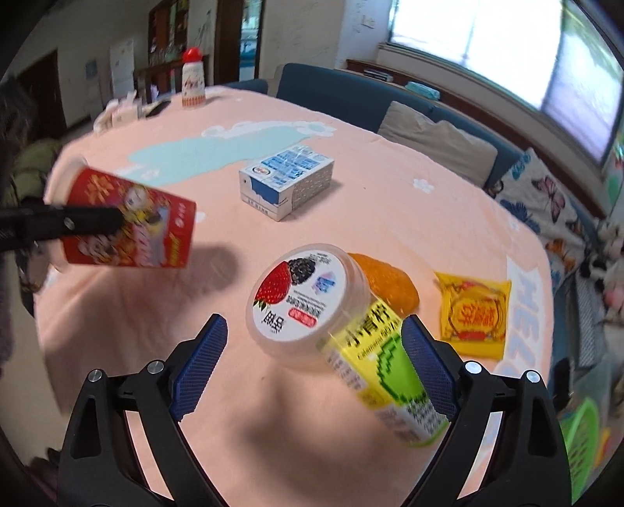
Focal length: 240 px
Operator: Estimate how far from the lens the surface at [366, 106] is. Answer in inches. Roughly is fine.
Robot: 44 in
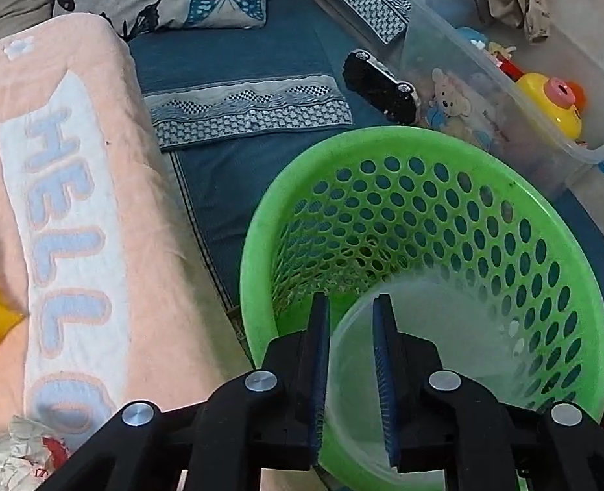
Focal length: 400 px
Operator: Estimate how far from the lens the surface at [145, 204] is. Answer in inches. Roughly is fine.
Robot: 10 in
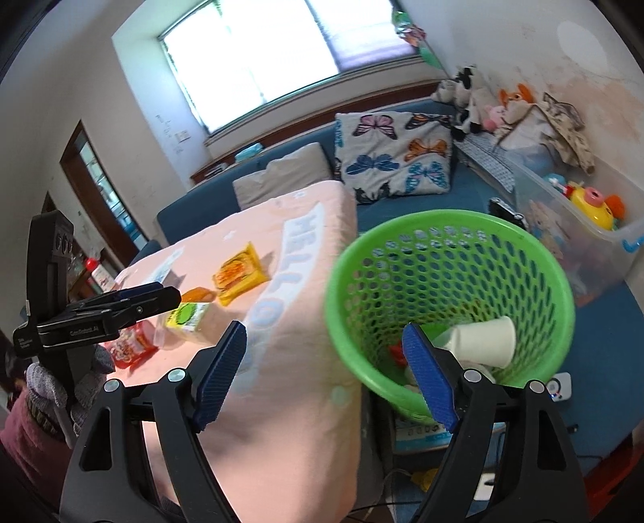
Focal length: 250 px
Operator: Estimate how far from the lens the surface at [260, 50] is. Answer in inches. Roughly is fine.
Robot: 59 in
